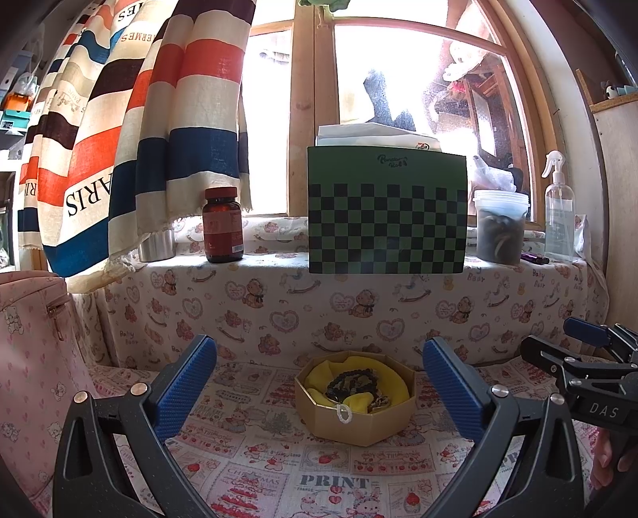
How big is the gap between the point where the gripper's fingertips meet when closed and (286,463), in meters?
0.139

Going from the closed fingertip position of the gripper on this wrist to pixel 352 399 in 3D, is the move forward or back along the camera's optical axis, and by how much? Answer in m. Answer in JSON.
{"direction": "forward", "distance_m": 0.068}

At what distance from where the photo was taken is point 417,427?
19.1 cm

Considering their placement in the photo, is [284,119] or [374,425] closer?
[374,425]

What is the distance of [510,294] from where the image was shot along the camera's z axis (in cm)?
26.4

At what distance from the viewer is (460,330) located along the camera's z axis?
0.280 metres

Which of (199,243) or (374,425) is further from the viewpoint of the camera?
(199,243)

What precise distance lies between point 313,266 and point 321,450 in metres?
0.184

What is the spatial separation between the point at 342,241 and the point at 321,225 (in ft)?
0.086

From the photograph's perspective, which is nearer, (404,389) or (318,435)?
(318,435)

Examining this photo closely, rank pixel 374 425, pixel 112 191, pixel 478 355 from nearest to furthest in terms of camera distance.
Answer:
pixel 374 425 < pixel 112 191 < pixel 478 355

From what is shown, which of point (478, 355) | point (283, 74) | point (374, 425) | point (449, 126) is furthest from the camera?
point (449, 126)

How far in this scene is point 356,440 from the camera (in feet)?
0.571

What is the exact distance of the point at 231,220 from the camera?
30.8 cm

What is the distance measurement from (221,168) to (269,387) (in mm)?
292

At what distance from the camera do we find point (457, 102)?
812 mm

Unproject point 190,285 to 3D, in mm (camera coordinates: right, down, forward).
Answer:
(-173, 27, 300)

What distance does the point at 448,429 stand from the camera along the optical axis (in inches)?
7.04

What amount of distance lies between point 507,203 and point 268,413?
1.335 feet

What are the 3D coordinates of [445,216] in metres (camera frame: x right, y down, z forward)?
(0.134, -0.053, 0.230)

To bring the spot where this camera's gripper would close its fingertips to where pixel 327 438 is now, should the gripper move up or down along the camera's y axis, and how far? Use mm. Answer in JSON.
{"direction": "down", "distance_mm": 123}

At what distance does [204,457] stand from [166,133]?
0.352 metres

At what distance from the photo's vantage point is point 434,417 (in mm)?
199

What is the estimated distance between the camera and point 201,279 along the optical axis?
296 mm

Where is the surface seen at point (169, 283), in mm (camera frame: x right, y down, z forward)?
(-211, 25, 303)

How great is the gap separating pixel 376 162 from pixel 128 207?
28.7 centimetres

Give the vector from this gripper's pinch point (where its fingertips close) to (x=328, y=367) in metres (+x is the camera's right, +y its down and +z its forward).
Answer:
(0.013, 0.083, 0.136)
